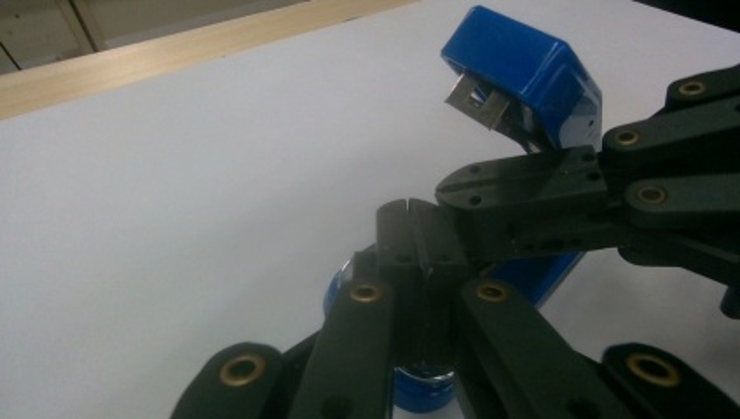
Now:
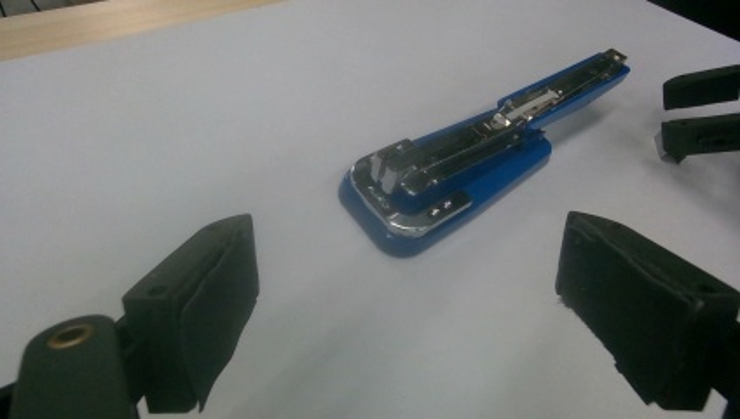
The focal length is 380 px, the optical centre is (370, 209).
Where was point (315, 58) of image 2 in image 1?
[292, 110]
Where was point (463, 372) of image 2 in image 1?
out of view
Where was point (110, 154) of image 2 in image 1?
[6, 273]
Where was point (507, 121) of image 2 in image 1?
hidden
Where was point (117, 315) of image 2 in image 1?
out of view
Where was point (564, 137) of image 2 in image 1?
hidden
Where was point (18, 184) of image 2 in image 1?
out of view
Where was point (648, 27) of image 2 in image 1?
[681, 37]
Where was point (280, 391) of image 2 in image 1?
out of view
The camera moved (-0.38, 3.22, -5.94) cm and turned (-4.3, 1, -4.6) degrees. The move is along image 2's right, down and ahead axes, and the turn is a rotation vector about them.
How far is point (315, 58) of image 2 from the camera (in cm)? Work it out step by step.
In image 1: (292, 110)
Lens distortion: small
Corrected for the turn = (292, 110) rotated by (4.3, -1, 4.6) degrees = (293, 72)
Disparity in x = 293 - 315 = -22 px
Pixels from centre = 293 - 370 = -77 px
Depth = (focal length * move right - pixels from centre * move ahead) / disparity = (380 * (-0.38) - (-77) * (-5.94)) / (-22) = (-144.4 - 457.38) / (-22) = -601.78 / (-22) = 27.4 cm
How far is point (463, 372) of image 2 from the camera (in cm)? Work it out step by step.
In image 1: out of view, so can't triangulate
Depth by eye ~ 15.6 cm
